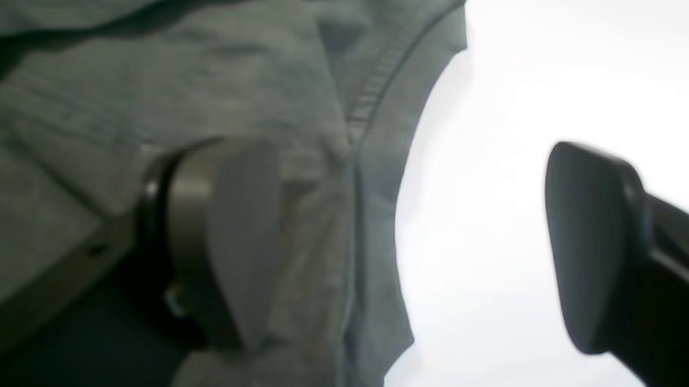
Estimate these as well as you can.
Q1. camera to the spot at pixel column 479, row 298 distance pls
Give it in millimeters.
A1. approx. 228 millimeters

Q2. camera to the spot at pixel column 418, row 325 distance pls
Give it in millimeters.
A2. approx. 217 millimeters

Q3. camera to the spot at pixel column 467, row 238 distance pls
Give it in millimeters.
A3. approx. 231 millimeters

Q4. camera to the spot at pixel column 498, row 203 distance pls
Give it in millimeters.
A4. approx. 238 millimeters

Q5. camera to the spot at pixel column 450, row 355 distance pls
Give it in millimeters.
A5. approx. 219 millimeters

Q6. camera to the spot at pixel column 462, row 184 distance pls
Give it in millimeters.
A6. approx. 234 millimeters

